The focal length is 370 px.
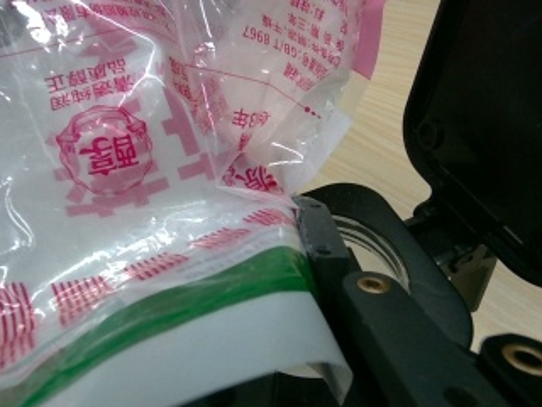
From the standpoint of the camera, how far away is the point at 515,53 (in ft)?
0.298

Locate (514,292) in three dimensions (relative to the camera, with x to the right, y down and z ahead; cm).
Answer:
(12.1, 4.4, 18.7)

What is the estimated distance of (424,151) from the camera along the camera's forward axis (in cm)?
12.7

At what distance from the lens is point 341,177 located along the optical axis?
0.260 meters

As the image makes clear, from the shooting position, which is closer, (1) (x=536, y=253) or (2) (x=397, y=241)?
(1) (x=536, y=253)

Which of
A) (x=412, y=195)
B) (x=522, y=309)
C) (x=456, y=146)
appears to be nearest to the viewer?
(x=456, y=146)

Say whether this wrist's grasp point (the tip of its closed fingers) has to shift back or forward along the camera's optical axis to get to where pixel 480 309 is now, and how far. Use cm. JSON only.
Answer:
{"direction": "forward", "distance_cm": 7.1}

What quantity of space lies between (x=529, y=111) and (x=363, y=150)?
18.6 centimetres

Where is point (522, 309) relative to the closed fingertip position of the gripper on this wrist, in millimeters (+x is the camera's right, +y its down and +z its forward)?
(117, 43, 68)

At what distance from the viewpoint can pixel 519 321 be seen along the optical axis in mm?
177

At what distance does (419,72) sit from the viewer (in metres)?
0.119

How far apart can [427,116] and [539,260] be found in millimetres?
55

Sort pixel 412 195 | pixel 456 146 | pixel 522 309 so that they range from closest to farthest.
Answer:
pixel 456 146, pixel 522 309, pixel 412 195

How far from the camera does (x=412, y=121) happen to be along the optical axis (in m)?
0.127

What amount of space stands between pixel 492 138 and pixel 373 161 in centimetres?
16.3

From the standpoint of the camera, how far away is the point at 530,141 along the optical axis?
0.091 m

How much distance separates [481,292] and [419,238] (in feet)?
0.151

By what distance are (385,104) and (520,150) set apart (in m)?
0.227

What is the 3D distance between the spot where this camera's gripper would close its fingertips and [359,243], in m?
0.033

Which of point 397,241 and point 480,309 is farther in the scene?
point 480,309

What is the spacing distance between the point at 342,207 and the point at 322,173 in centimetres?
13.5

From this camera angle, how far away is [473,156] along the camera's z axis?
0.358ft

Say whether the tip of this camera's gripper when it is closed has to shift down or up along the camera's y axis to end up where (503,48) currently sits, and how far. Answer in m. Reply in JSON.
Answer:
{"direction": "up", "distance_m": 0.047}

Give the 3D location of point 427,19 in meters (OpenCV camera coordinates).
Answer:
(0.167, -0.197, 0.399)

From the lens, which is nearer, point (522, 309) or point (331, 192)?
point (331, 192)

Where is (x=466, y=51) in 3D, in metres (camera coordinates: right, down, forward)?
(0.055, -0.042, 0.104)

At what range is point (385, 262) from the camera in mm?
123
